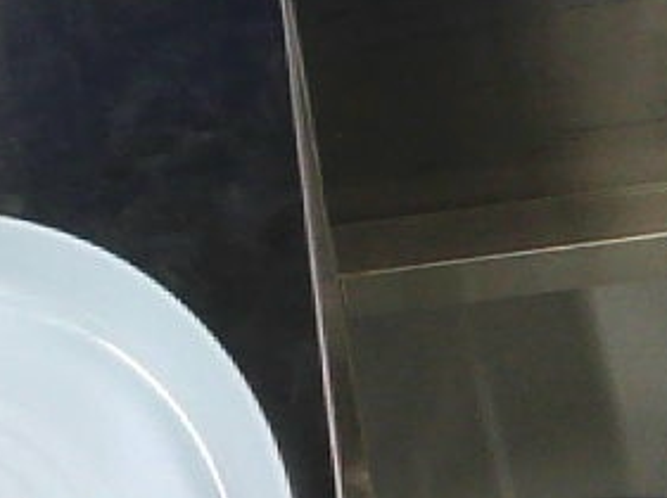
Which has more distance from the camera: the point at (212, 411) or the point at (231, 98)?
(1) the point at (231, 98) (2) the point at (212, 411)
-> 1
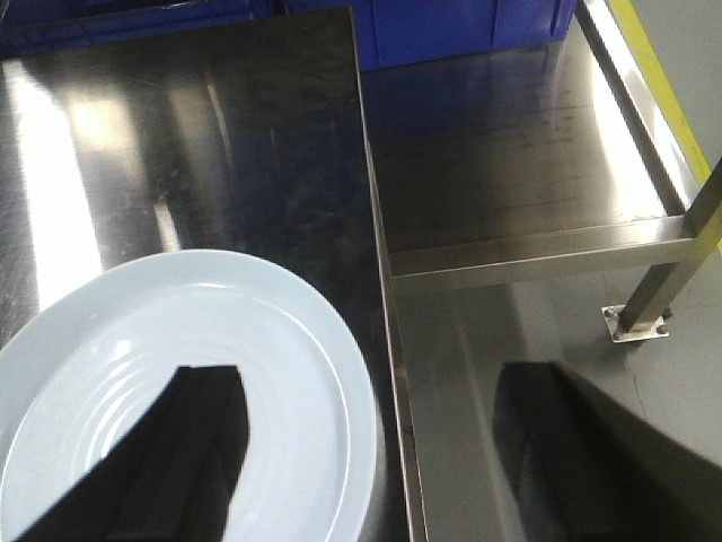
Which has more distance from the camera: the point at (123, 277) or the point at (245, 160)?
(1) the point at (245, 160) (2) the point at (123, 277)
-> 1
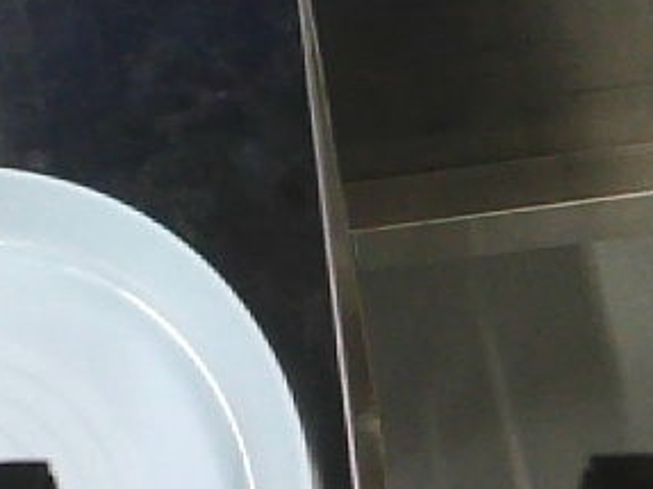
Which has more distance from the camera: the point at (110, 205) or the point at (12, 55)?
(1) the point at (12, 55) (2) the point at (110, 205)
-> 1
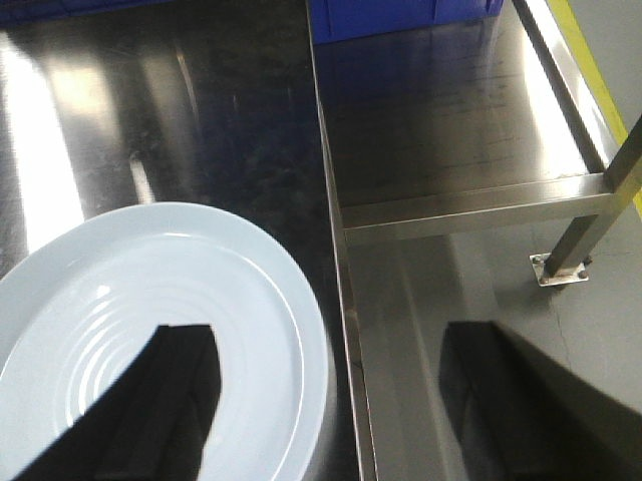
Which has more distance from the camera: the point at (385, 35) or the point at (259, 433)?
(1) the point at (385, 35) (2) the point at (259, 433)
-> 1
